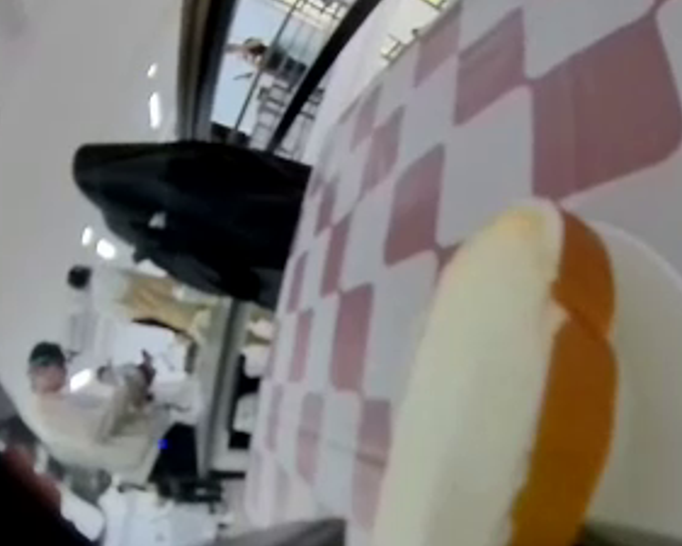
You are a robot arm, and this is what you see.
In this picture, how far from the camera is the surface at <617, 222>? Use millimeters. 108
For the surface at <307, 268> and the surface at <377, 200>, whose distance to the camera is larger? surface at <307, 268>
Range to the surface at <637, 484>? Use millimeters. 70
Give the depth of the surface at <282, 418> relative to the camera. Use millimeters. 408
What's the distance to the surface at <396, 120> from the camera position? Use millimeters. 334
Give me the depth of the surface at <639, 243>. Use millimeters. 95
